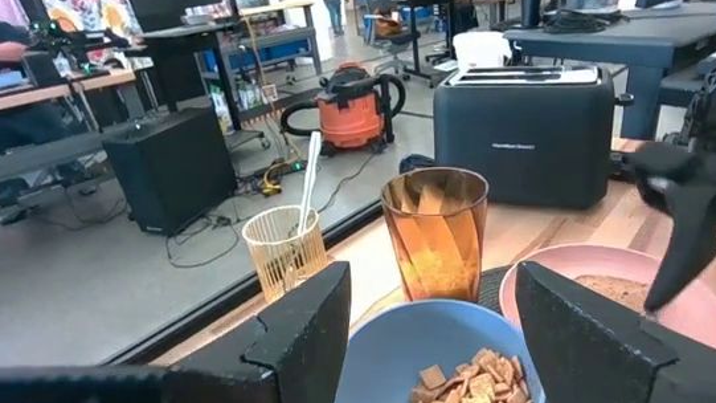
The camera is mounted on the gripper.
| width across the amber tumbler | 0.077 m |
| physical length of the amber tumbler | 0.117 m |
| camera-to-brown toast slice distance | 0.450 m |
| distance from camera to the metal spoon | 0.476 m |
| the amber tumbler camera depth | 0.341 m |
